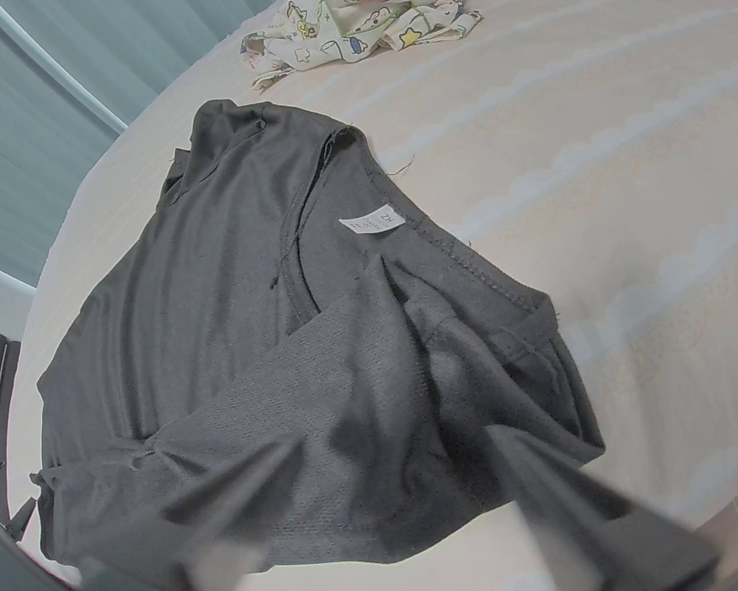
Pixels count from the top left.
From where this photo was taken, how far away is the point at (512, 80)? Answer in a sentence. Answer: Relative to the camera, the point at (512, 80) sits at a depth of 16.5 centimeters.
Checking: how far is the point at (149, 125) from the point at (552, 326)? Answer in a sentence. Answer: The segment joining the point at (149, 125) and the point at (552, 326) has a length of 101.7 centimeters.
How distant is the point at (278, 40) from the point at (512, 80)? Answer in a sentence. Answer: The distance of the point at (512, 80) from the point at (278, 40) is about 29.7 centimeters.
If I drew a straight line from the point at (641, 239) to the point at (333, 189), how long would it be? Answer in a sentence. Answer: Measured point to point, the point at (641, 239) and the point at (333, 189) are 17.5 centimeters apart.
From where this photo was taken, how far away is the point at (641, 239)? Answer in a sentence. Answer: The point at (641, 239) has a depth from the camera of 10.1 centimeters.
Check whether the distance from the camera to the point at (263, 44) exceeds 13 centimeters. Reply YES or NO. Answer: YES.
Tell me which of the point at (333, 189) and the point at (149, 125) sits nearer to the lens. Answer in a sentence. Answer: Of the point at (333, 189) and the point at (149, 125), the camera is closer to the point at (333, 189).
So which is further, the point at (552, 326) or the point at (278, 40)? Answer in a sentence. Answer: Between the point at (552, 326) and the point at (278, 40), the more distant from the lens is the point at (278, 40).
